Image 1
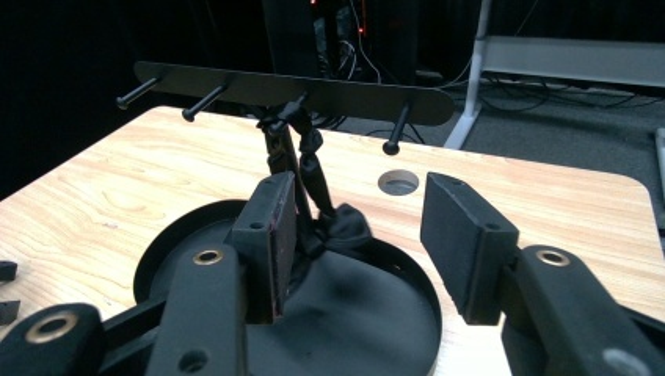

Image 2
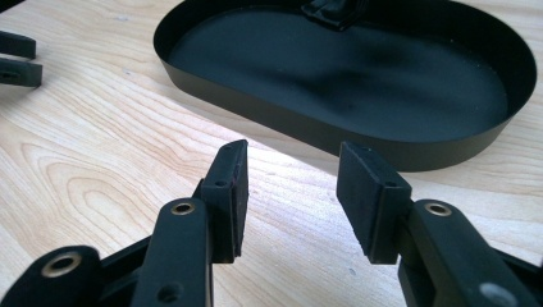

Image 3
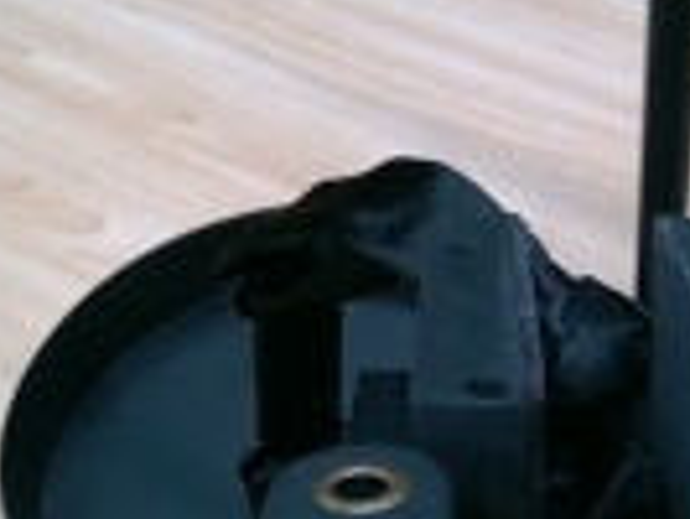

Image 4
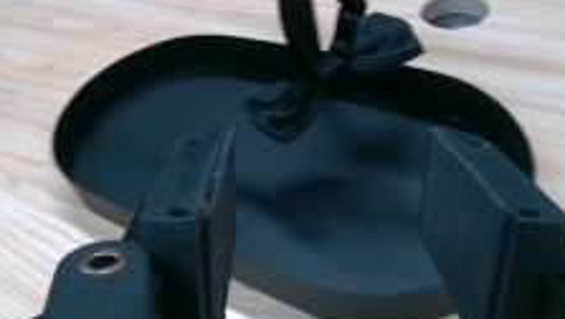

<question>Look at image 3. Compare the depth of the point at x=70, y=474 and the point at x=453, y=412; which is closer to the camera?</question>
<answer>point at x=453, y=412</answer>
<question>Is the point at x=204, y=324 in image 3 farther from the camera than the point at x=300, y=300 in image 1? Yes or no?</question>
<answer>yes</answer>
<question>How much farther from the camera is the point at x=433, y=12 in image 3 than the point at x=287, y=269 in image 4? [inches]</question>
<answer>8.5</answer>
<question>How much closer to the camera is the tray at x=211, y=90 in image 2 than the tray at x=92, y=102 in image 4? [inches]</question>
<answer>7.1</answer>
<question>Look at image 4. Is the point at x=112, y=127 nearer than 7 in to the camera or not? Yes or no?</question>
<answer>no</answer>
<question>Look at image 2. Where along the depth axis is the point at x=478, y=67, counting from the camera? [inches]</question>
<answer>8.2</answer>
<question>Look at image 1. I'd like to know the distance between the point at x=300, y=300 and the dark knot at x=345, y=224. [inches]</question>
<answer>3.4</answer>
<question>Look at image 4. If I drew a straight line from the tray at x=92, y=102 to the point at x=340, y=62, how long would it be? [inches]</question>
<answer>7.7</answer>
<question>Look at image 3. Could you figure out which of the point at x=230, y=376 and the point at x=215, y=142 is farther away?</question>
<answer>point at x=215, y=142</answer>
